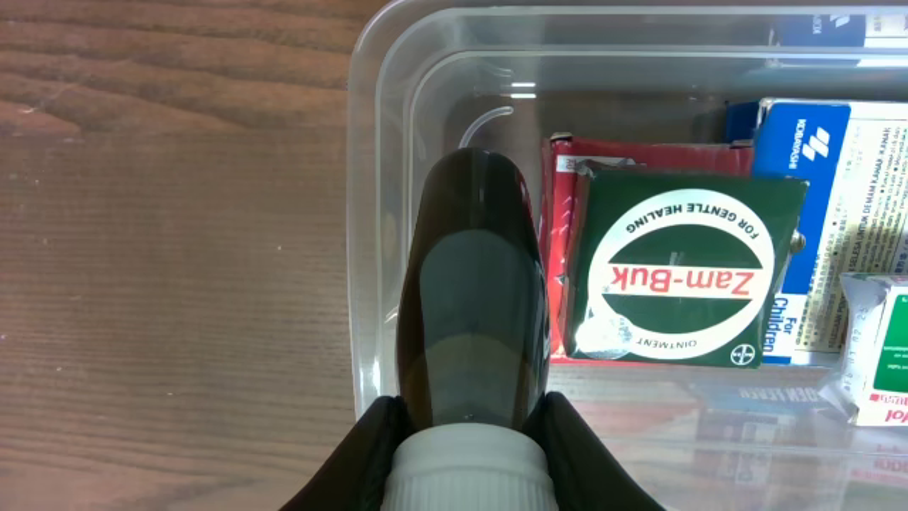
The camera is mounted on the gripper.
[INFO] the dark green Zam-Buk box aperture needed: 6.3 centimetres
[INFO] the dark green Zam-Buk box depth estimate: 13.4 centimetres
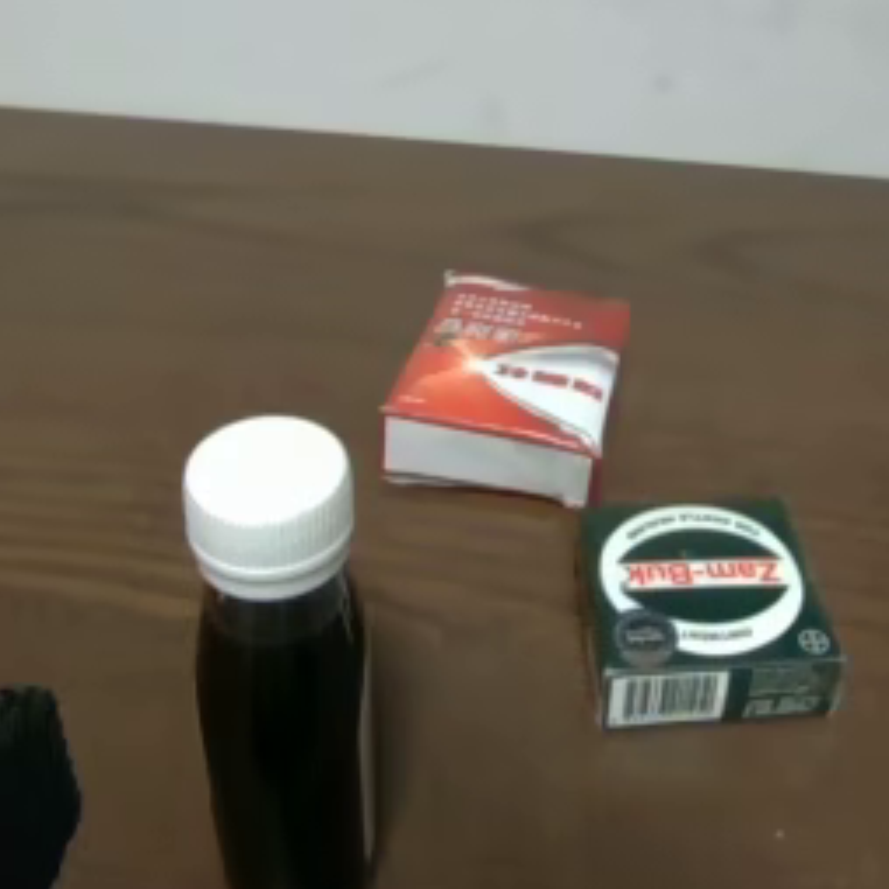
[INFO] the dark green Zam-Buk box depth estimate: 29.6 centimetres
